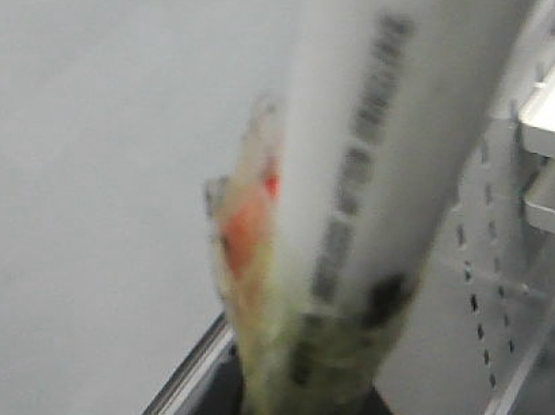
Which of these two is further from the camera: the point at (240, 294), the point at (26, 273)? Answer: The point at (26, 273) sits farther back.
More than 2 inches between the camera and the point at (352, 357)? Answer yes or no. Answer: Yes
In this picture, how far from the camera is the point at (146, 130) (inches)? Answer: Looks like 8.5 inches.
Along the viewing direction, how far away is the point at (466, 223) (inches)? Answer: Approximately 18.3 inches.
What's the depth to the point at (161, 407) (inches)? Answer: 10.1 inches or so.
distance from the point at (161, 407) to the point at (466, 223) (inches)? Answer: About 11.0 inches apart.
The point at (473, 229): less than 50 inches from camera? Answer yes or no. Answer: Yes
